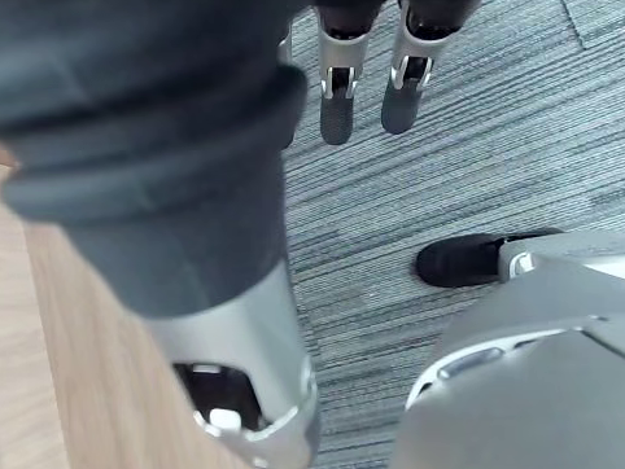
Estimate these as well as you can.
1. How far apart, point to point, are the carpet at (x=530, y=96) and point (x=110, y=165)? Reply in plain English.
The vector from the carpet at (x=530, y=96) to point (x=110, y=165) has a length of 0.616 m.
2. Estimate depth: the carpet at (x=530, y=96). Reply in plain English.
Relative to the camera, the carpet at (x=530, y=96) sits at a depth of 0.548 m.
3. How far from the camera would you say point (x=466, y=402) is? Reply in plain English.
In this image, the depth of point (x=466, y=402) is roughly 0.113 m.
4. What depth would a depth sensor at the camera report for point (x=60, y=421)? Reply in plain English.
From where the picture was taken, point (x=60, y=421) is about 0.669 m away.
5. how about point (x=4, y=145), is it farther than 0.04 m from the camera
yes
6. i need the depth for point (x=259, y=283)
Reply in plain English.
Judging by eye, point (x=259, y=283) is 0.071 m from the camera.
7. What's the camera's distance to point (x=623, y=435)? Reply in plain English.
Point (x=623, y=435) is at a depth of 0.078 m.
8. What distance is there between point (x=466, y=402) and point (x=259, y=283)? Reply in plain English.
Measured point to point, point (x=466, y=402) and point (x=259, y=283) are 0.077 m apart.
